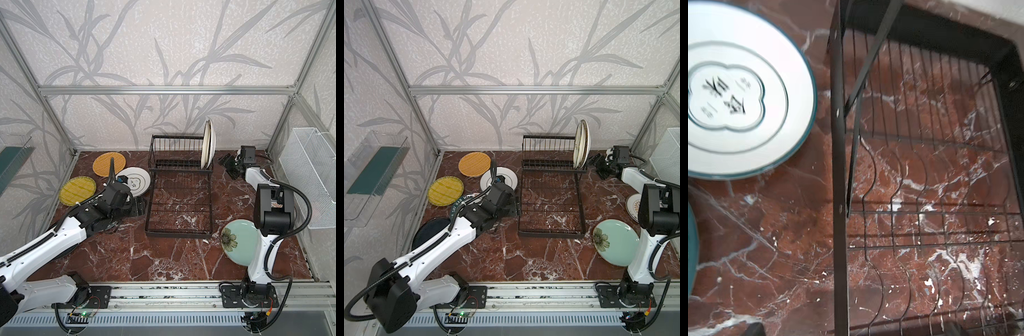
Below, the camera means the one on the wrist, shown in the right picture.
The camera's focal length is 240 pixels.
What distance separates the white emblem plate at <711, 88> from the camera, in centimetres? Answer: 26.1 cm
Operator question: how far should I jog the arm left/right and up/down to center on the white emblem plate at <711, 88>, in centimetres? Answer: left by 16.0 cm; up by 7.6 cm
